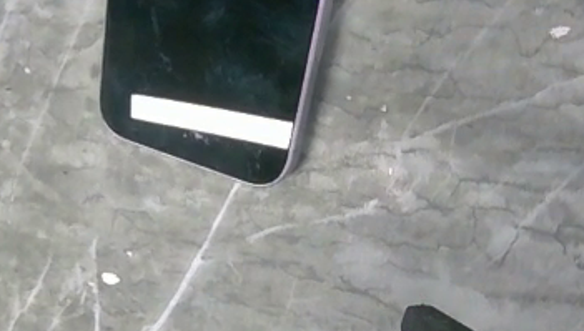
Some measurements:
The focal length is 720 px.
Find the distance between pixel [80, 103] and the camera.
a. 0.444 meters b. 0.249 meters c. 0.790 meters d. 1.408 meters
b.
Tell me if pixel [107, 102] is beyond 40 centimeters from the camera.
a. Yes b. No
b.
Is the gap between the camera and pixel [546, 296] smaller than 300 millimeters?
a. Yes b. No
a.
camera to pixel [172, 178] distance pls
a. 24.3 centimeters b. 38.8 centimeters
a.
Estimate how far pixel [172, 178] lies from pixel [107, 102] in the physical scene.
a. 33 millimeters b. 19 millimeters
a.
